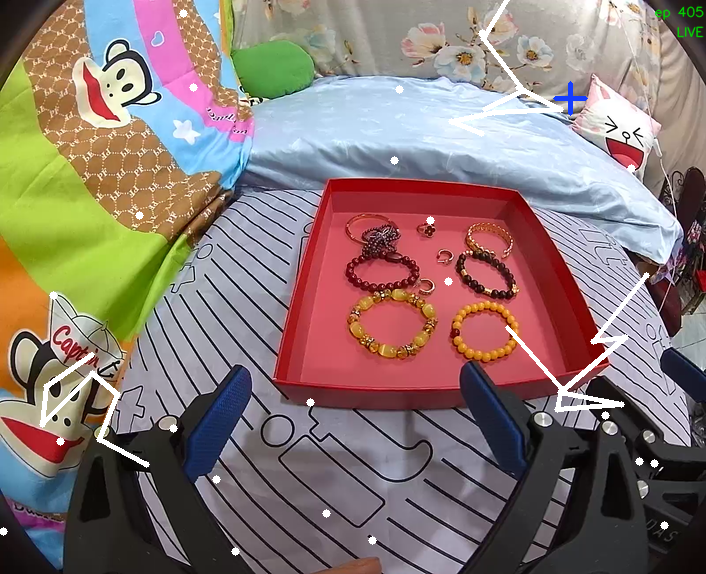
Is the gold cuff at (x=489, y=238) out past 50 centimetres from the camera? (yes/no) no
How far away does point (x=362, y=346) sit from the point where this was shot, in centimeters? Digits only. 21.3
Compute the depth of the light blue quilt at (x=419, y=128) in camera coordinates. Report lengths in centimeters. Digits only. 46.1
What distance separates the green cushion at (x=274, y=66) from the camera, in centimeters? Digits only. 70.8
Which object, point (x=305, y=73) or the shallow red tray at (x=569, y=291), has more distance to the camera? point (x=305, y=73)
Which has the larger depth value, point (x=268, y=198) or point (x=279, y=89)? point (x=279, y=89)
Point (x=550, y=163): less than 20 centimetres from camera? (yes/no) no
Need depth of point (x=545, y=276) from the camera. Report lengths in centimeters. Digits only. 22.9
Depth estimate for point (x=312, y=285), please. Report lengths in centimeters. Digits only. 23.7
